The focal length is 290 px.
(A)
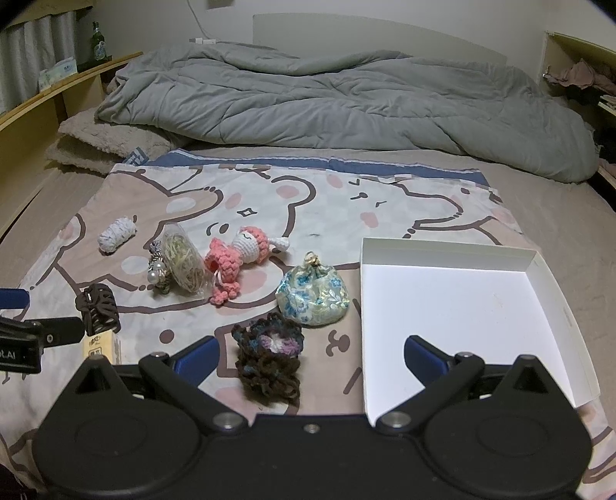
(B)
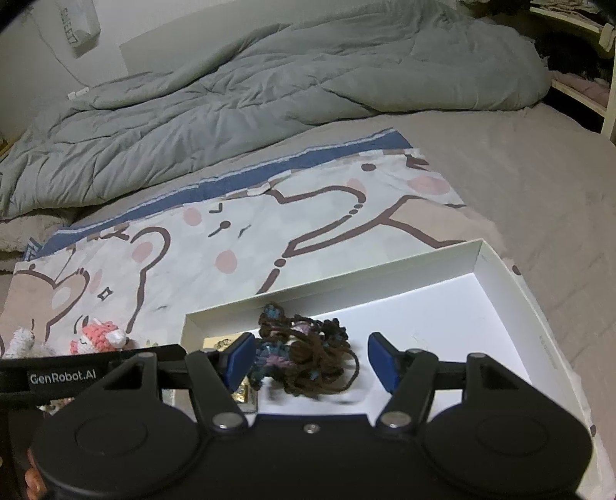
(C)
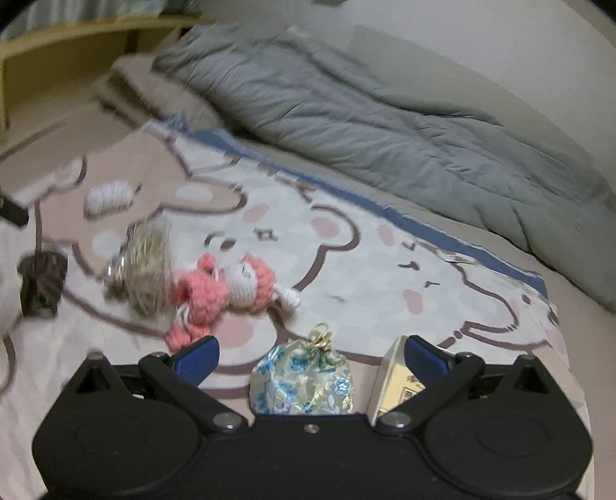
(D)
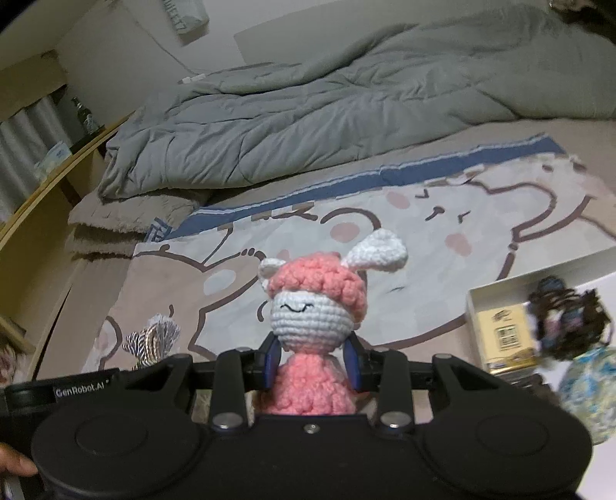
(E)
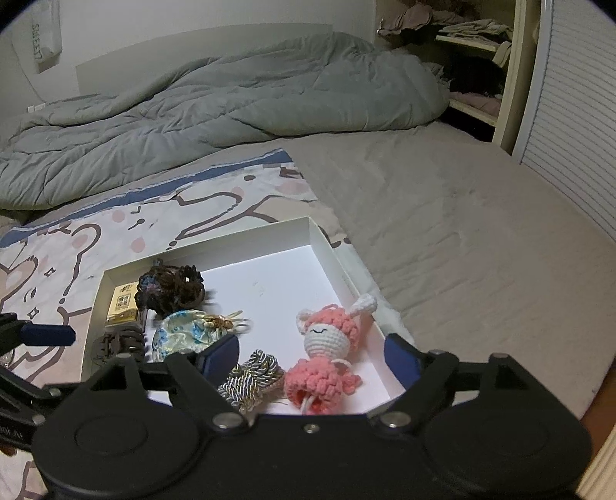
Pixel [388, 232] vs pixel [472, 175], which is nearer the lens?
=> Pixel [388, 232]
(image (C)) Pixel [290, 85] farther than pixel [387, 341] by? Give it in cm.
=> 32.0 centimetres
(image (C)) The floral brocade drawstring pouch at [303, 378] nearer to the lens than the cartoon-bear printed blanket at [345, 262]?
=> Yes
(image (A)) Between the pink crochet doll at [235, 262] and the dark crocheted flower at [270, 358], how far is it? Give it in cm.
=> 15.1 centimetres
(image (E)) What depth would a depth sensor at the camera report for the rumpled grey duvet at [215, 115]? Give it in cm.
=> 68.6 centimetres
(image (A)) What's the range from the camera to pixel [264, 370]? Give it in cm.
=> 25.7 centimetres
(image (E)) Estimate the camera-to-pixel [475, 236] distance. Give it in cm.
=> 45.9 centimetres
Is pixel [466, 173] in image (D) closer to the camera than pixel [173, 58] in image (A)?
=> Yes
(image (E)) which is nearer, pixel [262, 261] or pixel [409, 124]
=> Pixel [262, 261]
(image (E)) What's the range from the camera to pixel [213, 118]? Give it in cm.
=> 68.6 centimetres
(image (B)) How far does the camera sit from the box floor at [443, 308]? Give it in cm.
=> 26.6 centimetres
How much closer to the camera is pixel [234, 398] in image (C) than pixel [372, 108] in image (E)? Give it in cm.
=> 57.3 centimetres
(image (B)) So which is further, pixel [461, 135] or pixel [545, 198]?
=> Pixel [461, 135]
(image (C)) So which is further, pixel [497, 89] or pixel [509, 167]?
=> Pixel [497, 89]
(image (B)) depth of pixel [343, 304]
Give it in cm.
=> 28.2 centimetres
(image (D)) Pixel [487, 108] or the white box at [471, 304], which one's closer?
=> The white box at [471, 304]
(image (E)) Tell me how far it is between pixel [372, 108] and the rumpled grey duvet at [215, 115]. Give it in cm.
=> 47.4 centimetres
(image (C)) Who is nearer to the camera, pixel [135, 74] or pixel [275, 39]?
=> Pixel [135, 74]
